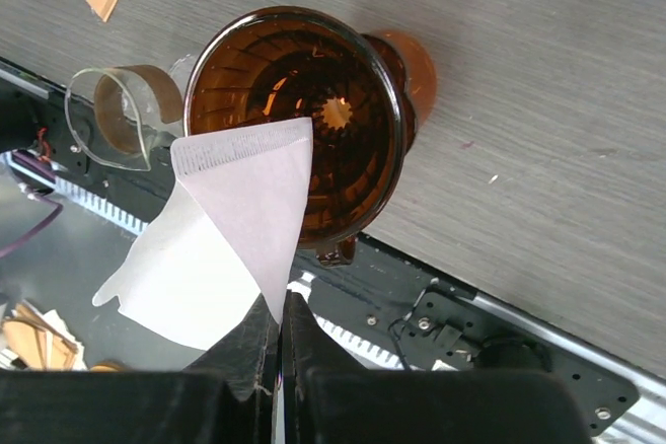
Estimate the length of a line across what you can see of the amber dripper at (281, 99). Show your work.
Physical span ≈ 9.9 cm
Endpoints: (204, 52), (400, 171)
Span in the image = √((400 − 204)² + (171 − 52)²) = 229 px
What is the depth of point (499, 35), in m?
0.319
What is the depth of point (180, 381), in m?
0.034
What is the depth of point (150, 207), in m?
0.517
